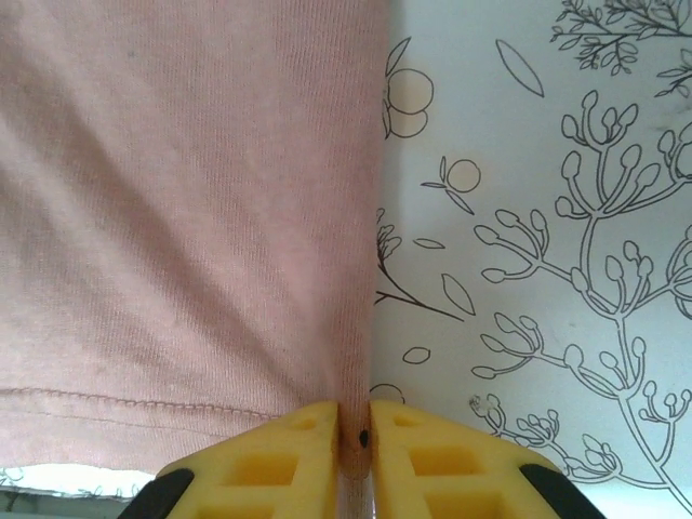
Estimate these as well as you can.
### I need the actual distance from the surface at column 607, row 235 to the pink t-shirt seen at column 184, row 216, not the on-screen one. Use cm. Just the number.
9.2

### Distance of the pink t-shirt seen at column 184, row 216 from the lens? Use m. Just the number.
0.096

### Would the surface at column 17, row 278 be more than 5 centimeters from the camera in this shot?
Yes

